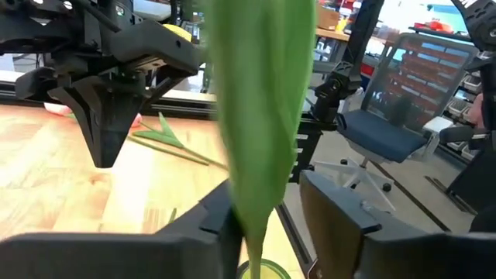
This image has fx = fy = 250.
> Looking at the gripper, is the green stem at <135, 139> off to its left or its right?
Left!
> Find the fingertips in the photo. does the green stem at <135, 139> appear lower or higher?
In the photo, the green stem at <135, 139> appears higher than the fingertips.
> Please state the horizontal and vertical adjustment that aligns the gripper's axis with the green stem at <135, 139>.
Move 9.0 in left and 4.0 in down.
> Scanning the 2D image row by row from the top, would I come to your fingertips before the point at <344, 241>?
Yes.
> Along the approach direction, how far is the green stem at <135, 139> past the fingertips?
Around 13.7 in forward.
